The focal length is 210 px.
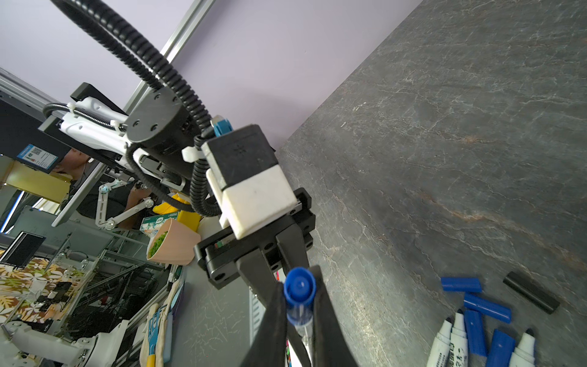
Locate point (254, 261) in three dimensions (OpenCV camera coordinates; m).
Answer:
(-0.030, 0.056, 0.146)

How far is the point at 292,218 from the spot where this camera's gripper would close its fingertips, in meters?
0.07

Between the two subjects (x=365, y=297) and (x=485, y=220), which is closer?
(x=485, y=220)

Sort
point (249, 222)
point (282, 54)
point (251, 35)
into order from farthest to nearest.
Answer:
1. point (282, 54)
2. point (251, 35)
3. point (249, 222)

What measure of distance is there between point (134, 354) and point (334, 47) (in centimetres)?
105.3

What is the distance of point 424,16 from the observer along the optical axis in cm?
51.7

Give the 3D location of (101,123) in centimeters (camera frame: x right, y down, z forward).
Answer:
(-27.9, -7.1, 29.3)

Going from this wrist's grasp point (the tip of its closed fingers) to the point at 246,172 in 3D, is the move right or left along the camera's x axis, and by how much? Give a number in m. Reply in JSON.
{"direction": "left", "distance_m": 0.023}

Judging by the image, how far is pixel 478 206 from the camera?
0.828 ft

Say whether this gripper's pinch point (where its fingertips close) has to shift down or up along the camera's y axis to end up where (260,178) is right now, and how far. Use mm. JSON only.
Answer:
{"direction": "up", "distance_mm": 50}

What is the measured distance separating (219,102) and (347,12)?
17.24 inches

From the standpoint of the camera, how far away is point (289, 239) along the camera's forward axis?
0.513 ft

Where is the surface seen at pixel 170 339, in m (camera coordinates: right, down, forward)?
(-0.336, 0.403, 0.546)

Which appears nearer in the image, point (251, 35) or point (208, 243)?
point (208, 243)

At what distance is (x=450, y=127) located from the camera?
0.33 m

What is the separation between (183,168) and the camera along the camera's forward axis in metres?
0.17

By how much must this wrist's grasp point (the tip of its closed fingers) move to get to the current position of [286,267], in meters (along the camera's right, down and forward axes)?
(-0.007, 0.013, 0.061)

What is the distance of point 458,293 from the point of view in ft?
0.75

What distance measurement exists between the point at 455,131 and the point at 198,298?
2.269 ft

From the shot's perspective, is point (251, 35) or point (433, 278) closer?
point (433, 278)

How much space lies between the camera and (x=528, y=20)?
32.7 centimetres

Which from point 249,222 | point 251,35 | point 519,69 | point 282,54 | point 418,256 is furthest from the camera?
point 282,54

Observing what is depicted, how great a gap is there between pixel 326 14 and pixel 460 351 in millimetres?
680

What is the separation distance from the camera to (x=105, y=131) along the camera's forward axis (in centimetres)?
28.5

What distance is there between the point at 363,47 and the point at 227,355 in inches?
31.15

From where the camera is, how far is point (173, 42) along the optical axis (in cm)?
50.7

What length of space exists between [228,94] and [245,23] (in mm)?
183
